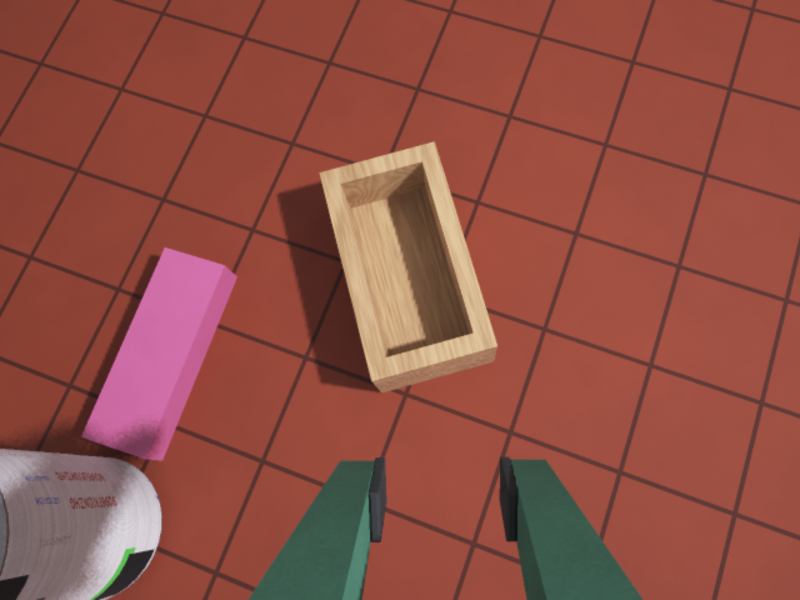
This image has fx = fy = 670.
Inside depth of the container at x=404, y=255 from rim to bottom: 30 millimeters
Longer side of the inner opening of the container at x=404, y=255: 89 millimeters
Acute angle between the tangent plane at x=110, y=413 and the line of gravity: 90 deg
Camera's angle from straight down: 16 deg
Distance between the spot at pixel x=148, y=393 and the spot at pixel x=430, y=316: 141 millimeters
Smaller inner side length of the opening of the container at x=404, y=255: 41 millimeters
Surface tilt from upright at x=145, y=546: 0 deg
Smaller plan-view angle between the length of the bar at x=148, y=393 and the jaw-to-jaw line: 72 deg
